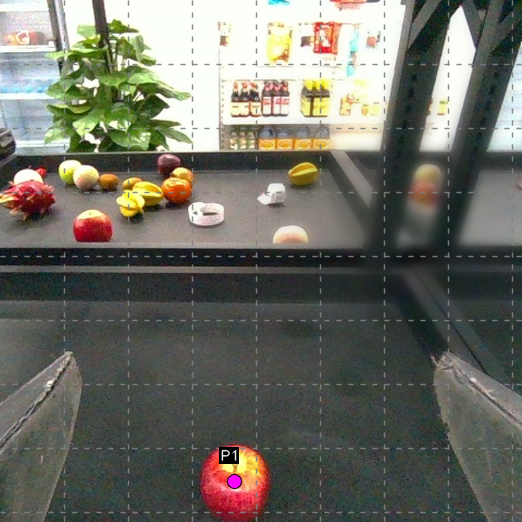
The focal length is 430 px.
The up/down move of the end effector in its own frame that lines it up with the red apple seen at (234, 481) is 14.1 inches down.
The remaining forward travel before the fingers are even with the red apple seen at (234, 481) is 8.1 inches.
